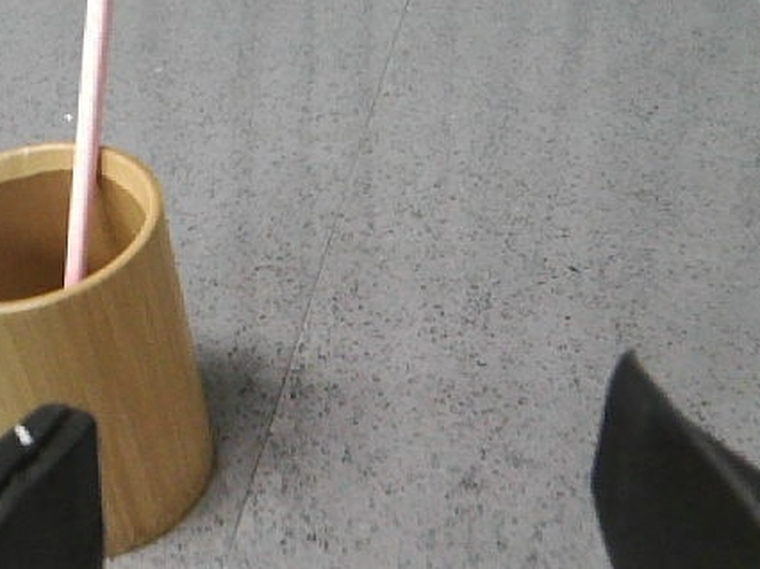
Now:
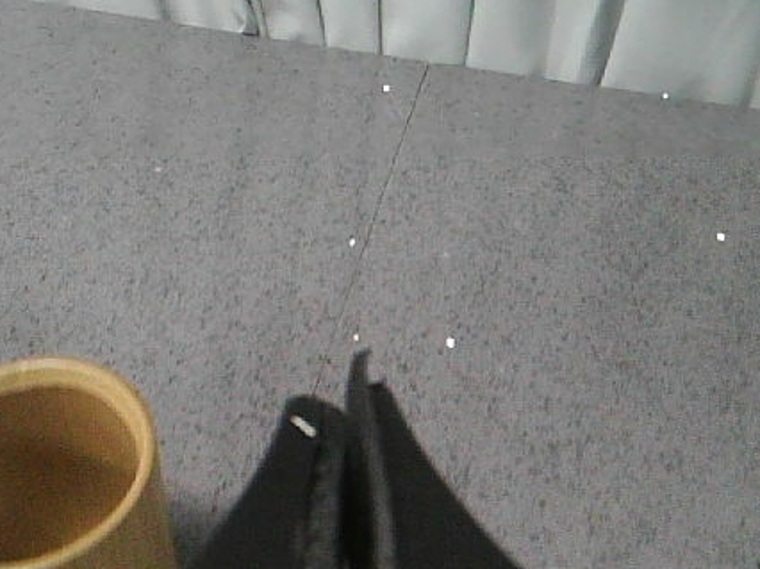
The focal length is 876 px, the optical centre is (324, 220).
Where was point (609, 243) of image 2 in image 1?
[618, 93]
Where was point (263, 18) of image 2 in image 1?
out of view
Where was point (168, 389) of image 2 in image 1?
[182, 251]
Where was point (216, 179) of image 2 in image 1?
[217, 73]
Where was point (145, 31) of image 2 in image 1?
out of view
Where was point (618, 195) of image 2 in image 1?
[623, 52]
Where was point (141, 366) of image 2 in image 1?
hidden
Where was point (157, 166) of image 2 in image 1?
[157, 67]
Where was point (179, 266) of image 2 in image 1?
[185, 149]
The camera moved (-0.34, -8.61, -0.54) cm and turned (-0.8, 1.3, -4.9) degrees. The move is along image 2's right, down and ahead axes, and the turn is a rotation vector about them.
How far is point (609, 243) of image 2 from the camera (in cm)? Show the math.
Same point in image 1: (618, 93)
Lens distortion: small
Corrected for the turn = (618, 93) rotated by (0.8, -1.3, 4.9) degrees = (607, 106)
Disparity in y = 106 - 243 = -137 px
Pixels from centre = 106 - 220 = -114 px
Depth = (focal length * move down - pixels from centre * move ahead) / disparity = (876 * (-8.61) - (-114) * (-0.54)) / (-137) = (-7542.36 - 61.56) / (-137) = -7603.92 / (-137) = 55.5 cm
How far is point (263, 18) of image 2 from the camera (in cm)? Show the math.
Same point in image 1: out of view, so can't triangulate
Estimated depth ~ 74.5 cm
